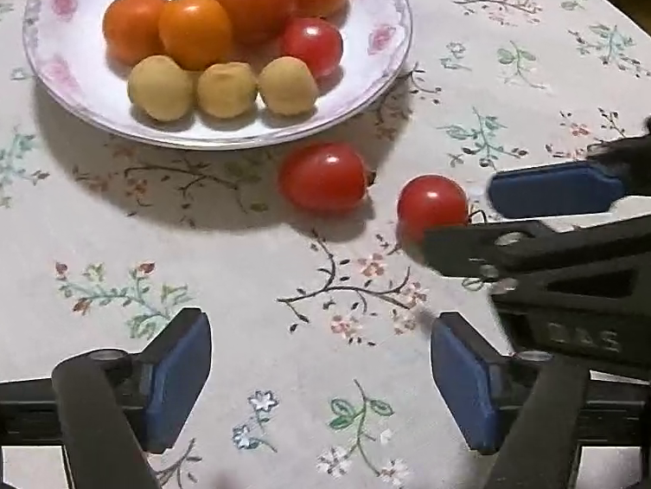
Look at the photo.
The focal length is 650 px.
(1) Looking through the back of a transparency of this image, is the red tomato at x=319, y=178 on the left or right of the orange at x=194, y=26?
Solution: left
(2) Someone directly in front of the camera, looking back at it, wants to face the orange at x=194, y=26. Should they turn left or right?
Solution: right
